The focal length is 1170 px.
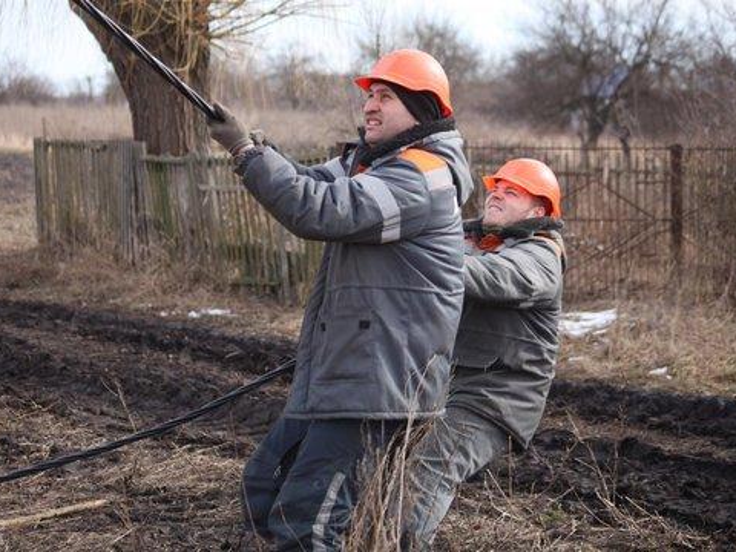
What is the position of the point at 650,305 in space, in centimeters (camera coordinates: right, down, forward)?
(272, 29, 1131)

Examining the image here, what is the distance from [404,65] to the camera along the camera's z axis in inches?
149

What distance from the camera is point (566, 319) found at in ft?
36.5

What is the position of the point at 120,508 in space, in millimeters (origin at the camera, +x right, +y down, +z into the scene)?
(-1174, 1101, 5511)

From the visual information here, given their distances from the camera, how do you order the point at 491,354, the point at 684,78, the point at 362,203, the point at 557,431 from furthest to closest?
the point at 684,78 → the point at 557,431 → the point at 491,354 → the point at 362,203

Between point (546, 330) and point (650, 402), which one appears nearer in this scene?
point (546, 330)

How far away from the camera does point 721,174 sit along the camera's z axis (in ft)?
39.3

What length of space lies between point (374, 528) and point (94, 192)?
455 inches

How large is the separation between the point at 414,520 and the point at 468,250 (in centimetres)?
114

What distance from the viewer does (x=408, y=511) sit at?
151 inches

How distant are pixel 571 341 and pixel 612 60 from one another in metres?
31.2

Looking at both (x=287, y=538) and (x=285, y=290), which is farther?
(x=285, y=290)

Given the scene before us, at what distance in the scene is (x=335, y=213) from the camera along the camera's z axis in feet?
11.4

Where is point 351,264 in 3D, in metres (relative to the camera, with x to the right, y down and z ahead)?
(-0.05, -0.04, 3.70)

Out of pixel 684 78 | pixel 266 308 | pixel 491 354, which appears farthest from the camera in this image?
pixel 684 78

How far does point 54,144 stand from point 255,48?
3.03 m

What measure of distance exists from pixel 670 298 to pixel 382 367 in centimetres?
866

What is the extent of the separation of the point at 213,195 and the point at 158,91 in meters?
2.11

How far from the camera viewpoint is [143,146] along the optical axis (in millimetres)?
13897

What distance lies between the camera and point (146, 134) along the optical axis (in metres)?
14.5

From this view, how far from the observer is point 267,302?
40.8 feet

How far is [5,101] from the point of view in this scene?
40650 millimetres

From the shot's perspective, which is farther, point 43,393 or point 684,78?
point 684,78
